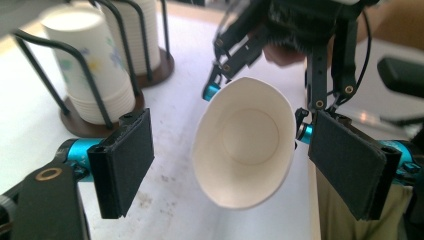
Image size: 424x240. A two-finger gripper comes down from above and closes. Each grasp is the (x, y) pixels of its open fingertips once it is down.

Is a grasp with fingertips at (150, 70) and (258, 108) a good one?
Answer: No

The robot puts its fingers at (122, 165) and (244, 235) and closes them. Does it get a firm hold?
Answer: No

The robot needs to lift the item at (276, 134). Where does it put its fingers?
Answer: [[181, 149], [293, 191]]

